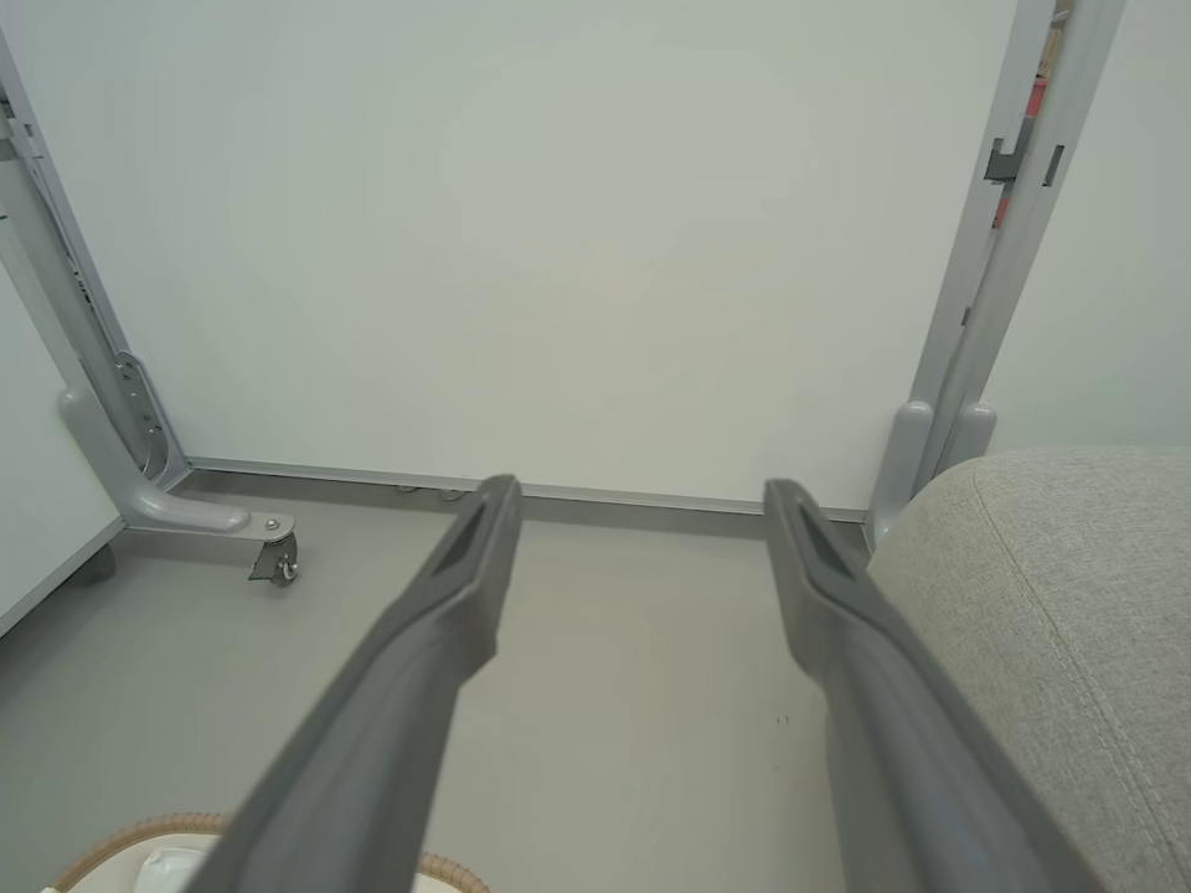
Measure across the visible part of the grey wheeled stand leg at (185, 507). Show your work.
Real size ≈ 28.7 cm
Opposite edges: (72, 435), (294, 576)
Size in pixels = √((294 - 72)² + (576 - 435)²) = 263 px
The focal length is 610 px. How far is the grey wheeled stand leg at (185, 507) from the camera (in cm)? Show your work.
Depth = focal length × real size / size in pixels = 610 × 28.7 / 263 = 66.6 cm
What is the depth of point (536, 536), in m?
0.83
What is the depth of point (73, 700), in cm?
62.3
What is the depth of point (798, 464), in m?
0.73
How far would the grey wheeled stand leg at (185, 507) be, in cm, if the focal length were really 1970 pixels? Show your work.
Depth = focal length × real size / size in pixels = 1970 × 28.7 / 263 = 215.0 cm
